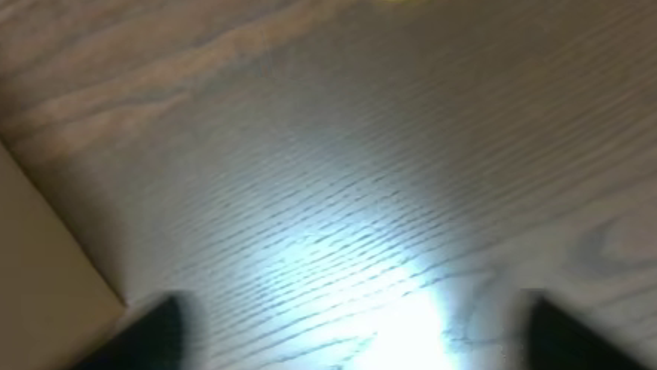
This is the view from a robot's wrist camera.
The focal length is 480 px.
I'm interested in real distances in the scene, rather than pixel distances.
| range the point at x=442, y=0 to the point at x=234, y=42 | 11.4 cm |
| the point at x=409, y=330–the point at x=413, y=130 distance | 12.9 cm |
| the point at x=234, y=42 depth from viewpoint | 25.7 cm |
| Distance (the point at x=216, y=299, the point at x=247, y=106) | 12.0 cm |
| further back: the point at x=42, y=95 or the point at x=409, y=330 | the point at x=409, y=330 |
